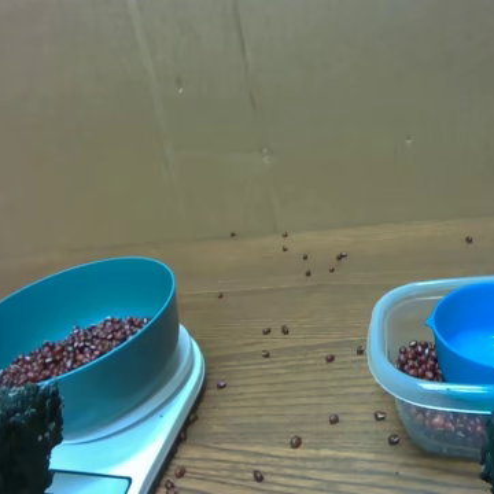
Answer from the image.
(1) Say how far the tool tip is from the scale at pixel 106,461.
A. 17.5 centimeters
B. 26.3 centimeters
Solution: B
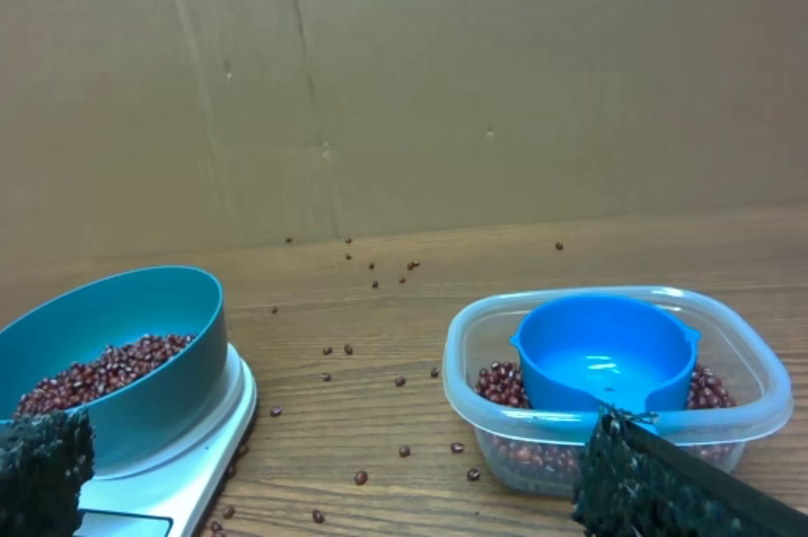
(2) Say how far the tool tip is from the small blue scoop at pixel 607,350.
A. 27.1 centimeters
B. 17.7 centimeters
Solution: A
